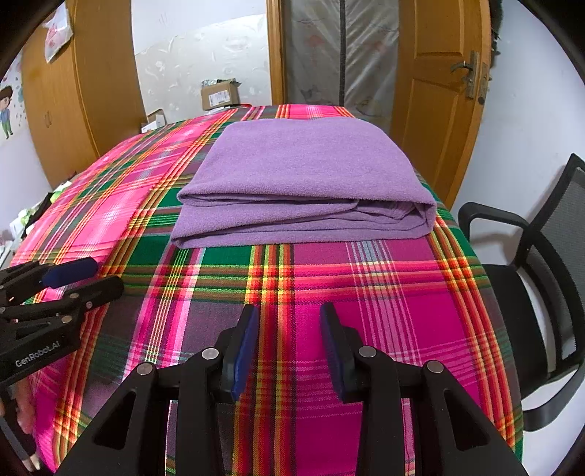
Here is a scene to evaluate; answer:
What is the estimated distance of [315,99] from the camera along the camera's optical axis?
1350 millimetres

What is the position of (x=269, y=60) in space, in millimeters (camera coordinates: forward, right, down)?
(968, -126, -1119)

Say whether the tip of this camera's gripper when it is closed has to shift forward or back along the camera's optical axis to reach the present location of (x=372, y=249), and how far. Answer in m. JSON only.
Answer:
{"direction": "forward", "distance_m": 0.025}

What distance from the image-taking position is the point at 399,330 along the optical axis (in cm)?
11.2

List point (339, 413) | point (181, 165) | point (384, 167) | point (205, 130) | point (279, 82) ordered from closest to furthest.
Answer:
point (339, 413) < point (384, 167) < point (181, 165) < point (205, 130) < point (279, 82)

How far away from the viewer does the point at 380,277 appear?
13.7cm

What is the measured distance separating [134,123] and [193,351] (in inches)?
67.11

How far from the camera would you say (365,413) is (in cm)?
5.1

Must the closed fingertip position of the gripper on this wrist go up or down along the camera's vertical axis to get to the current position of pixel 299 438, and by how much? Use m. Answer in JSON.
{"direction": "down", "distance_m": 0.049}

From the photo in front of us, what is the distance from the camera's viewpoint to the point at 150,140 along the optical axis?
42.0 cm

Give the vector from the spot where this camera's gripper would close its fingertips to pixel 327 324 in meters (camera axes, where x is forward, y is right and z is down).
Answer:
(-0.032, 0.015, -0.004)

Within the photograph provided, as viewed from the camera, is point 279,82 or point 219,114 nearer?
point 219,114

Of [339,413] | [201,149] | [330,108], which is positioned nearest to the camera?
[339,413]

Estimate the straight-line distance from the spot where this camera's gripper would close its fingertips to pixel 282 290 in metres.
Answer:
0.016

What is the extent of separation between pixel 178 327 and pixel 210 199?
0.325ft

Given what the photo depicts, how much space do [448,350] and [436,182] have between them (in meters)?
0.925

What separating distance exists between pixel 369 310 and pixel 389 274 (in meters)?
0.031

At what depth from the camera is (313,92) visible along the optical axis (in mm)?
1308

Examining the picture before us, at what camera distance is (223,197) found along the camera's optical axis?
0.538ft

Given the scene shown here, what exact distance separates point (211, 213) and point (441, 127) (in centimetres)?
97.6

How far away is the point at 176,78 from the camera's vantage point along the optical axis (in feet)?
3.320

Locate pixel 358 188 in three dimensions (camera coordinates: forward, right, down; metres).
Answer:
(0.150, 0.047, -0.045)

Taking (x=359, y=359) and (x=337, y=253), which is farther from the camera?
(x=337, y=253)

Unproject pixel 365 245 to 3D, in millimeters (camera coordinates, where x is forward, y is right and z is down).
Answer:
(157, 54, -5)

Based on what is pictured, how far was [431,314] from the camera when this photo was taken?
0.378 feet

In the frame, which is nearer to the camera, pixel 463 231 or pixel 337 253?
pixel 337 253

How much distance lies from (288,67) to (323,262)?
1622 millimetres
